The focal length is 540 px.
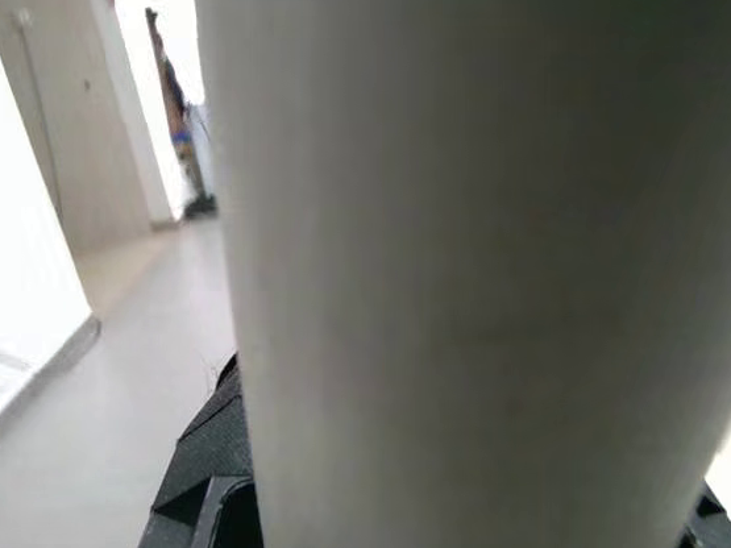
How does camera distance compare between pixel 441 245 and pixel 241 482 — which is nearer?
pixel 441 245

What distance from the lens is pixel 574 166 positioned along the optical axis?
4.3 cm

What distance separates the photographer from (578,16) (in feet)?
0.13

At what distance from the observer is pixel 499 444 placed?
0.173ft

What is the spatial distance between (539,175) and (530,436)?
0.084 feet

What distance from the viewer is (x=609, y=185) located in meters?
0.04

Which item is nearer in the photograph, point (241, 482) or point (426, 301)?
point (426, 301)

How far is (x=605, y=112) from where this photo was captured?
4.2 cm

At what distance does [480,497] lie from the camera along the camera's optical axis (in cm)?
5.6

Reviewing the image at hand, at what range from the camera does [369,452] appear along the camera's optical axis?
5.5cm

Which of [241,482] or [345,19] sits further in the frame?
[241,482]

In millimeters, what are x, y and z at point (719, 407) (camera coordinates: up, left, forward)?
(-13, -36, 54)

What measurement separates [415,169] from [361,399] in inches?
0.93

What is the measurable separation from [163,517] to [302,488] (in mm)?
20

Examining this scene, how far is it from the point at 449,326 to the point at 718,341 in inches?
0.99

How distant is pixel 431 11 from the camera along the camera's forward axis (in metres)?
0.04

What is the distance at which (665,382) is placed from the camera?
5.0 cm

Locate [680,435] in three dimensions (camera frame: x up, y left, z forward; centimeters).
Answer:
(-1.6, -3.2, 5.4)

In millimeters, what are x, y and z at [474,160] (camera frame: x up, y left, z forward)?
(9, -9, 44)
